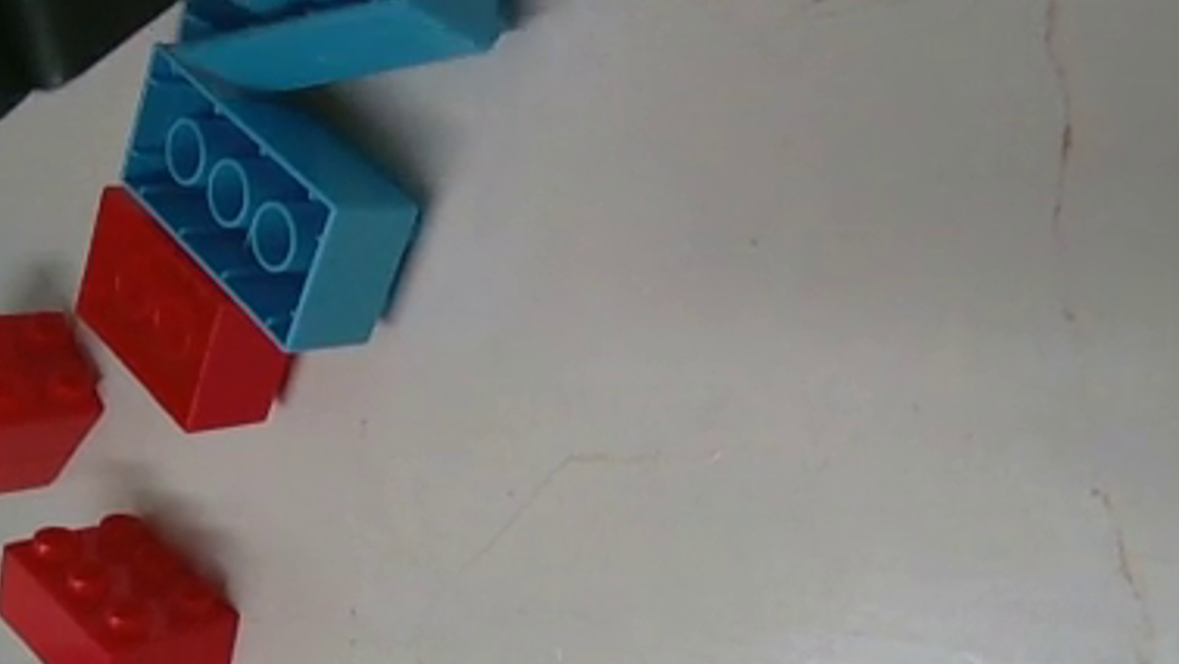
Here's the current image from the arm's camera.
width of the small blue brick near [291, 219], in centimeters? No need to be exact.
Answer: Approximately 4 centimeters
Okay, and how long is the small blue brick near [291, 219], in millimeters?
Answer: Approximately 67 millimeters
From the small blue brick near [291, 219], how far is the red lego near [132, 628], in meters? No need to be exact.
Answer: Approximately 0.11 meters
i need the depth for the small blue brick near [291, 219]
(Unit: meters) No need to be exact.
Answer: Approximately 0.22 meters
